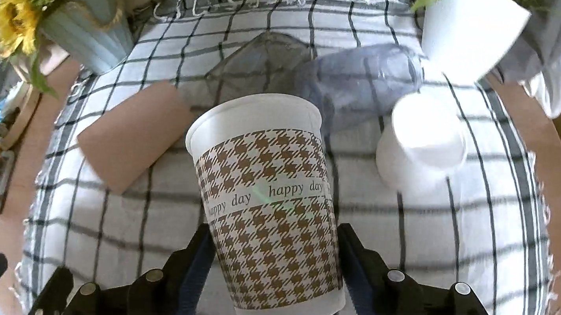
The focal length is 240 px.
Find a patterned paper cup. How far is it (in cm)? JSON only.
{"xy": [256, 150], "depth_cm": 8.5}
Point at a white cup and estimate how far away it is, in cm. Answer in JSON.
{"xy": [423, 146], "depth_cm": 17.0}
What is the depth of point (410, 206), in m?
0.187
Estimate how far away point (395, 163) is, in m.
0.165
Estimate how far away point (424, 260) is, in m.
0.165
